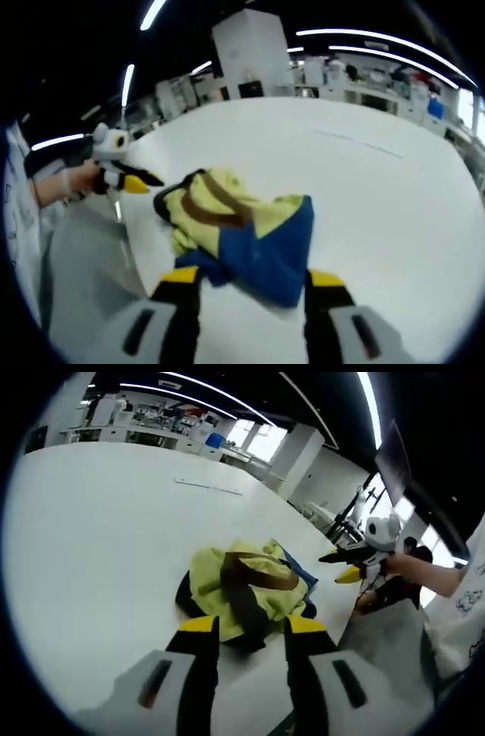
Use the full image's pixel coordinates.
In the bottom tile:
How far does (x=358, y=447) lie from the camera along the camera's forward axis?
294.7 centimetres

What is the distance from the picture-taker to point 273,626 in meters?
0.21

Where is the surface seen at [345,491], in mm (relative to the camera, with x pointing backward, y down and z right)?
(-4080, -1795, 2949)

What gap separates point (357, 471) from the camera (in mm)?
3706

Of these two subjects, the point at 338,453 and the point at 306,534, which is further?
the point at 338,453

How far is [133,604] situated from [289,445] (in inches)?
196.79

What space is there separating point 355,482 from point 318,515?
2.98 meters

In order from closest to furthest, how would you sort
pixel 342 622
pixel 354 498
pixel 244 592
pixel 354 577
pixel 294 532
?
1. pixel 244 592
2. pixel 354 577
3. pixel 342 622
4. pixel 294 532
5. pixel 354 498

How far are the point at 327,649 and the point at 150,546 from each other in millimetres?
244

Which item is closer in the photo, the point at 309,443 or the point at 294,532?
the point at 294,532

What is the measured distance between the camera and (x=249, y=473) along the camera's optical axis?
2668mm

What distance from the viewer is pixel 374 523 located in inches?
10.24

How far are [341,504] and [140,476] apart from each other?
508.5 cm

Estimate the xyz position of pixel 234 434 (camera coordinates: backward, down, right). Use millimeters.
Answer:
(-5802, -5146, -688)

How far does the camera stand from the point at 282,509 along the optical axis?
0.77m

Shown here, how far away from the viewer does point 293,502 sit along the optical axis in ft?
17.08

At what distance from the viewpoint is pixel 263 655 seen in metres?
0.17
